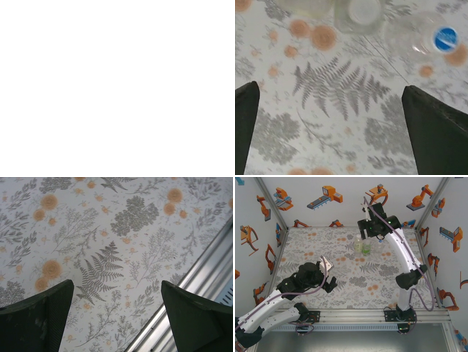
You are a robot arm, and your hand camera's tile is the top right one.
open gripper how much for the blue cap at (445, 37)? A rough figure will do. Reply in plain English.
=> About 25 mm across.
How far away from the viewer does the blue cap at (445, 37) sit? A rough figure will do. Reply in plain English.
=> I'd say 276 mm.
